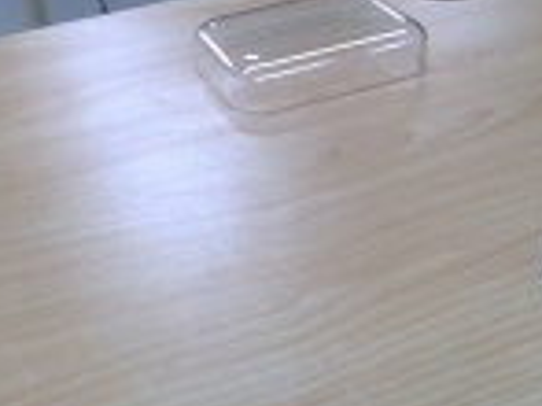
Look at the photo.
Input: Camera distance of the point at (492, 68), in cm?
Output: approx. 51.3 centimeters
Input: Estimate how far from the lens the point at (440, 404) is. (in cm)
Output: approx. 30.9 centimeters
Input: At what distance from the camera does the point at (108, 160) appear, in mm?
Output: approx. 450 millimeters
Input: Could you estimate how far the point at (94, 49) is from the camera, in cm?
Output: approx. 57.1 centimeters
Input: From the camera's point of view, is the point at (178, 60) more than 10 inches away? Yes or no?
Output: yes
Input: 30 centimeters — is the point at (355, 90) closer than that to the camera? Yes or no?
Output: no
